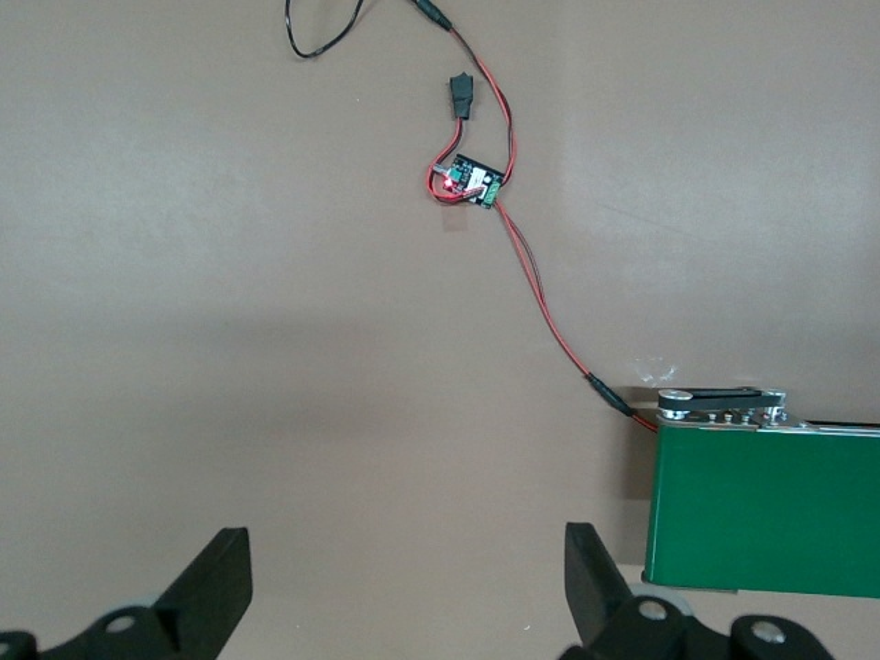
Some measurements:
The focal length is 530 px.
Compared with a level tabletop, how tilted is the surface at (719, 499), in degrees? 3°
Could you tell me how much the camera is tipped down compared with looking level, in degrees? 81°
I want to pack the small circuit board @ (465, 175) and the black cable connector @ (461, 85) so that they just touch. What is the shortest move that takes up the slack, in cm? 3.1 centimetres
